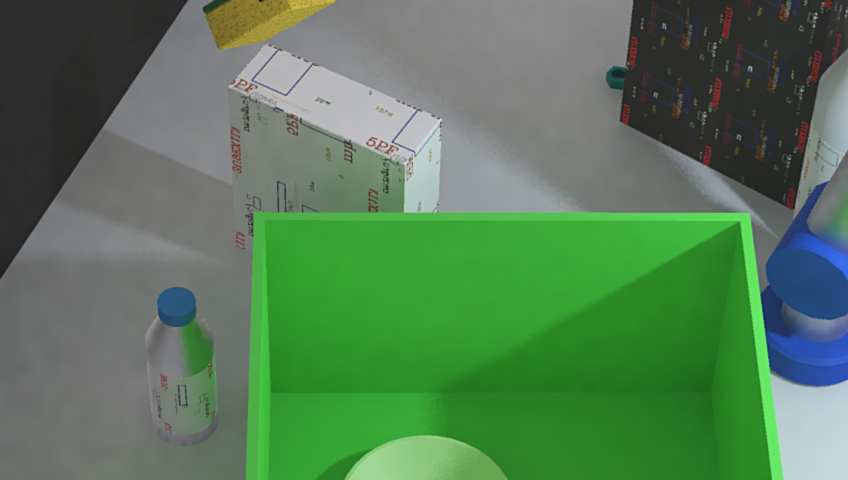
Range to the bottle @ (x=181, y=370), in metres? Roughly is fine. Answer in a sentence.
Answer:
The photo places the bottle @ (x=181, y=370) at a depth of 2.1 meters.
Range to the point at (x=584, y=441), in metres? Roughly is fine. Answer in a sentence.
Answer:
The photo places the point at (x=584, y=441) at a depth of 2.2 meters.
Range to the box @ (x=324, y=144), in metres? Roughly is fine. Answer in a sentence.
Answer:
The photo places the box @ (x=324, y=144) at a depth of 2.2 meters.
Range to the point at (x=727, y=473), in metres? Roughly is fine. Answer in a sentence.
Answer:
The photo places the point at (x=727, y=473) at a depth of 2.1 meters.
Range to the nut @ (x=616, y=73), in metres? Roughly is fine. Answer in a sentence.
Answer:
The photo places the nut @ (x=616, y=73) at a depth of 2.5 meters.
Range to the point at (x=393, y=22), in metres? Roughly is fine. Answer in a sentence.
Answer:
The photo places the point at (x=393, y=22) at a depth of 2.5 meters.
